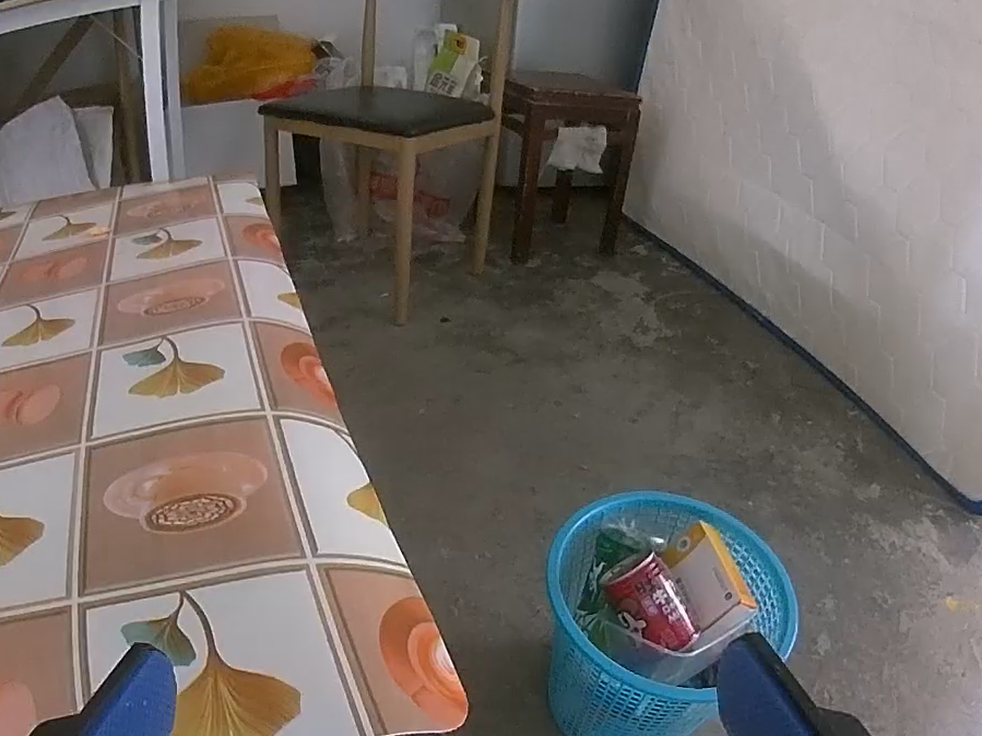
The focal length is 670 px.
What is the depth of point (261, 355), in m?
0.36
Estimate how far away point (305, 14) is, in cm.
193.5
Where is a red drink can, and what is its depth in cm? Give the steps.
Position in the image: (640, 586)
Edge pixels: (621, 623), (680, 591)
Size in pixels = sqrt((680 - 621)^2 + (623 - 591)^2) = 67 px
Actual size: about 5.9 cm
Distance from the camera = focal length * actual size / size in pixels = 670 * 5.9 / 67 = 59.0 cm
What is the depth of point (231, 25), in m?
1.86
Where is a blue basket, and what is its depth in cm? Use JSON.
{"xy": [615, 714], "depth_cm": 57.3}
